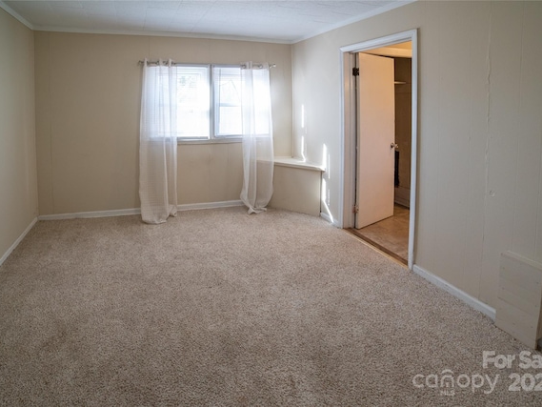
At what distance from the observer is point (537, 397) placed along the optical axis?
2122 millimetres

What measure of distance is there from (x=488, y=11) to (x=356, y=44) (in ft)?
5.99

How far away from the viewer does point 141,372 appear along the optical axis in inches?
92.5

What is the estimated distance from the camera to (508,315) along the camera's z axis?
2.70 metres

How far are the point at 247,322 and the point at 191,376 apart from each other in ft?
2.12

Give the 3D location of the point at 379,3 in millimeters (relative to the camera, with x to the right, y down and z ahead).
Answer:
(940, -1730, 3886)

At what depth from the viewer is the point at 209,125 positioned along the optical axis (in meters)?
5.94

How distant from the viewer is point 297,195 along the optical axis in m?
5.81

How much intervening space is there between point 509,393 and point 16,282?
345cm

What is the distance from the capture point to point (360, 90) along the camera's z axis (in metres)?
4.89

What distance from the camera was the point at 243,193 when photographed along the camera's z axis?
6.01m

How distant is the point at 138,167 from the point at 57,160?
0.93 meters

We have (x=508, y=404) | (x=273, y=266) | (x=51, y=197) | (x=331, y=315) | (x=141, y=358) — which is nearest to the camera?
(x=508, y=404)

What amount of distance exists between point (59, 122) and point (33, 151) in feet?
1.47

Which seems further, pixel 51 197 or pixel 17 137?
pixel 51 197

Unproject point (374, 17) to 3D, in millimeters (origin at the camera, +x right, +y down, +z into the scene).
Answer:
(968, -1731, 4188)

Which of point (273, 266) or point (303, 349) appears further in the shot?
point (273, 266)

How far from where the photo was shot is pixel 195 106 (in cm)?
584

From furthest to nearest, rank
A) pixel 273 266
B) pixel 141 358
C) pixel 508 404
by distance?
pixel 273 266 → pixel 141 358 → pixel 508 404

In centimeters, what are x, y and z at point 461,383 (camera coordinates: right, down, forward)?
(95, 90, 224)

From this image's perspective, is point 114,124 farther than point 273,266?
Yes

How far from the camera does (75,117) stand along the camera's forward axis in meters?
5.45

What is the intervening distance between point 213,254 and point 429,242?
1.92 metres
